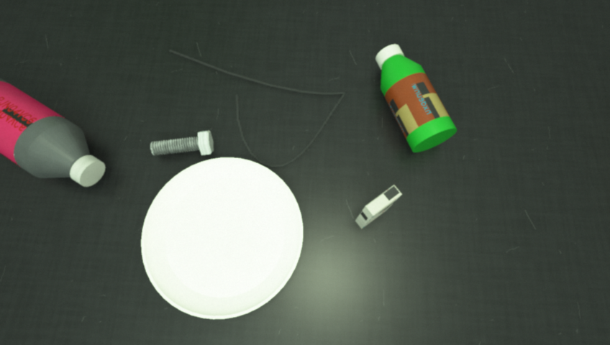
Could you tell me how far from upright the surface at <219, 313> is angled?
about 49 degrees
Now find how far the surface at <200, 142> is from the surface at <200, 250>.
about 11 centimeters
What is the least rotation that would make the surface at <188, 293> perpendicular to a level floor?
about 60 degrees
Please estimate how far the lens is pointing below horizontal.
about 71 degrees
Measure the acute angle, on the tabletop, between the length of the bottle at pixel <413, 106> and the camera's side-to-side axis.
about 69 degrees
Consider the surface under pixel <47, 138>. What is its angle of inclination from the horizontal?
about 34 degrees
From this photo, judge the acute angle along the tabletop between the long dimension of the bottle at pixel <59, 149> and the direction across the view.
about 31 degrees
